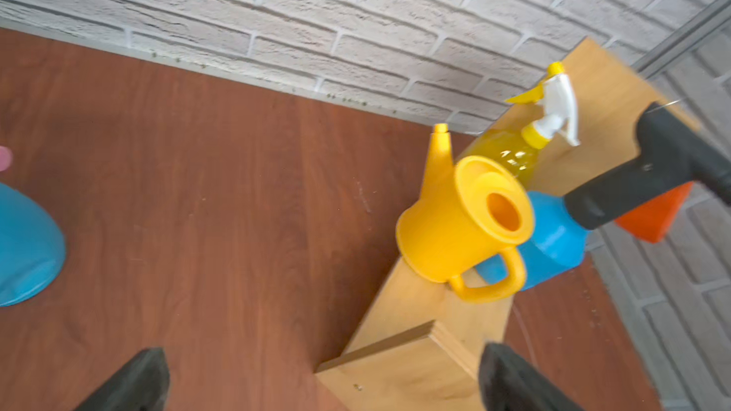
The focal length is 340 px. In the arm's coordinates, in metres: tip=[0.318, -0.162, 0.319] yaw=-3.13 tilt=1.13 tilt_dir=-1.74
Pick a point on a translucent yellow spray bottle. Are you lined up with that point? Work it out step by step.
Translucent yellow spray bottle: pixel (511, 149)
Where the gripper would land if it went straight down: (215, 410)
Error right in the image ≈ 0.298 m
Error up in the image ≈ 0.253 m
Image right, in the arm's axes = (cos(yaw), sin(yaw)) = (cos(-3.13), sin(-3.13)) = (-1.000, -0.012)
Image up, in the arm's axes = (-sin(yaw), cos(yaw)) = (0.012, -1.000)
Move = error right · image right + error up · image up = 0.298 · (-1.000, -0.012) + 0.253 · (0.012, -1.000) = (-0.295, -0.257) m
Goal = tip + move = (0.318, -0.162) + (-0.295, -0.257) = (0.023, -0.419) m
Length of the move = √((-0.295)² + (-0.257)²) = 0.391 m
Lined up (within 0.02 m)? 0.391 ≥ 0.02, so no
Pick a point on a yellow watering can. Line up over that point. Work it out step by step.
Yellow watering can: pixel (468, 221)
Where the gripper would land if it went straight down: (215, 410)
Error right in the image ≈ 0.194 m
Error up in the image ≈ 0.136 m
Image right, in the arm's axes = (cos(yaw), sin(yaw)) = (cos(-3.13), sin(-3.13)) = (-1.000, -0.012)
Image up, in the arm's axes = (-sin(yaw), cos(yaw)) = (0.012, -1.000)
Move = error right · image right + error up · image up = 0.194 · (-1.000, -0.012) + 0.136 · (0.012, -1.000) = (-0.192, -0.138) m
Goal = tip + move = (0.318, -0.162) + (-0.192, -0.138) = (0.126, -0.300) m
Length of the move = √((-0.192)² + (-0.138)²) = 0.236 m
Lined up to begin with (within 0.02 m)? 0.236 ≥ 0.02, so no
